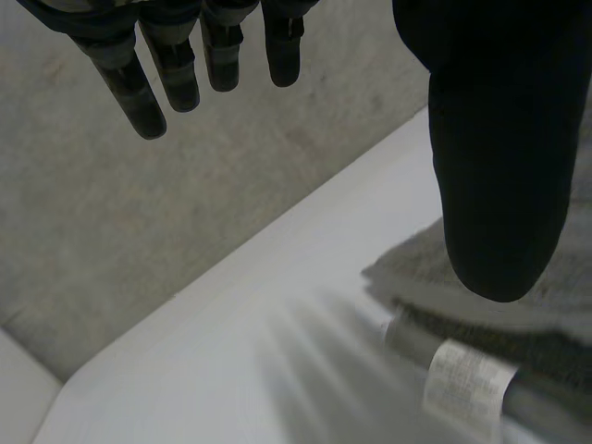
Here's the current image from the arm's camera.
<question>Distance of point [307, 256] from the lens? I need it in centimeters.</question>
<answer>Roughly 54.1 centimeters from the viewpoint.</answer>
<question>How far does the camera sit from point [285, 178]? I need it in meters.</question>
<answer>Maybe 0.704 meters.</answer>
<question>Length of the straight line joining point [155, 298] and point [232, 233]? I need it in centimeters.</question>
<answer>I'd say 18.1 centimeters.</answer>
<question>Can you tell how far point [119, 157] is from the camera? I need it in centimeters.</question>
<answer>Around 61.0 centimeters.</answer>
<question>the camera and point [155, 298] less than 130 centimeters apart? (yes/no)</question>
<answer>Yes</answer>
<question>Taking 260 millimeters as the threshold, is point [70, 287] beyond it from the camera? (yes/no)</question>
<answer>Yes</answer>
